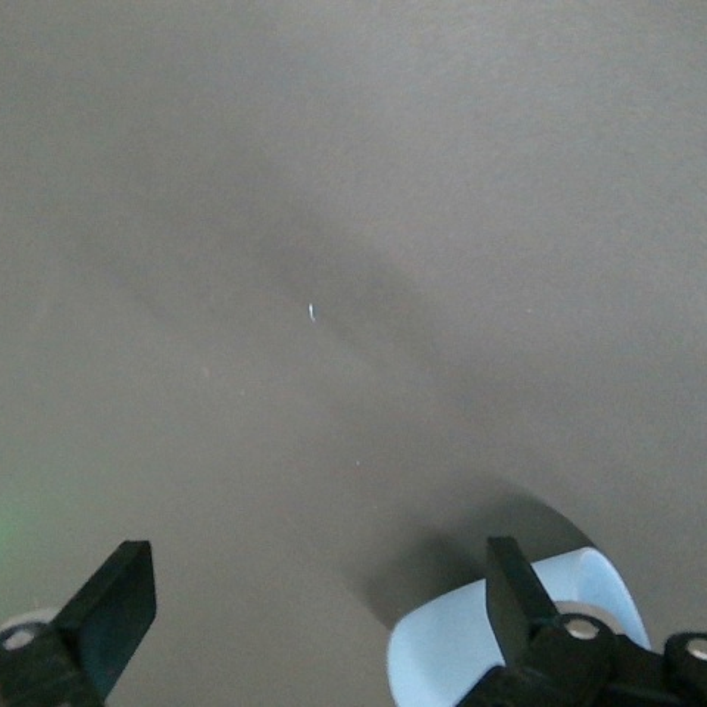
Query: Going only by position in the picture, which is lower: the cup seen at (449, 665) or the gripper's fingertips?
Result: The cup seen at (449, 665)
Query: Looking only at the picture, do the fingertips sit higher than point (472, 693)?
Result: Yes
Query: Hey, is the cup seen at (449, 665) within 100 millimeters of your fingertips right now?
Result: No
